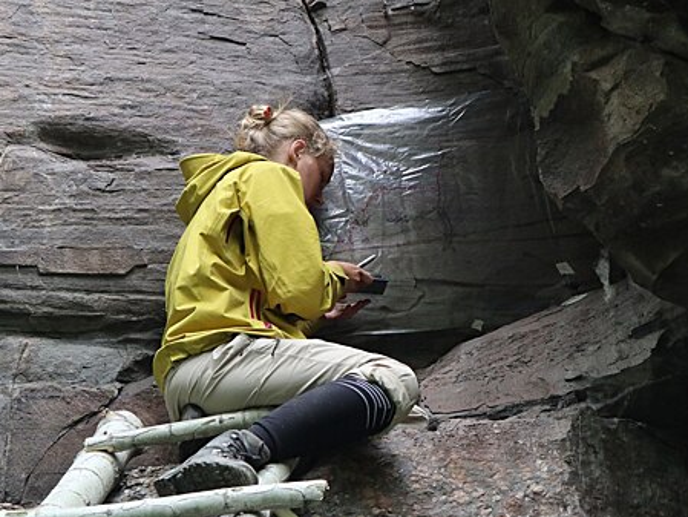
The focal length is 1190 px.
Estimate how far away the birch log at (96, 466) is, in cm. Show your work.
Opposite edges: (132, 412), (62, 508)
True span: about 29.6 cm
Span in pixels = sqrt((132 - 62)^2 + (508 - 412)^2) = 119 px
Distance from the camera = focal length * true span / span in pixels = 1190 * 29.6 / 119 = 296.0 cm
